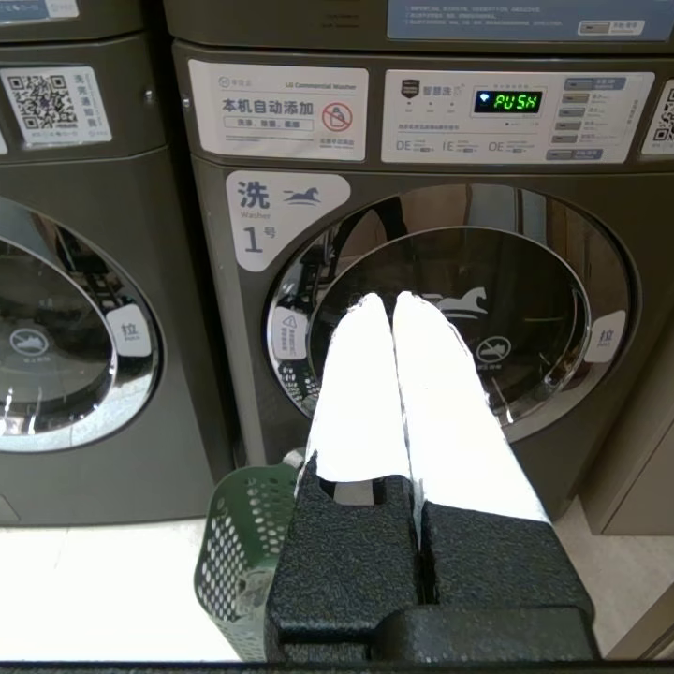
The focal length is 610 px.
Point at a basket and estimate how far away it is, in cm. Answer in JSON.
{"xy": [245, 539], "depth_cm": 119.1}
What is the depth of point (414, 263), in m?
0.843
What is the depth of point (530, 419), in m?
1.060
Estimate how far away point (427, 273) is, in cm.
85.6
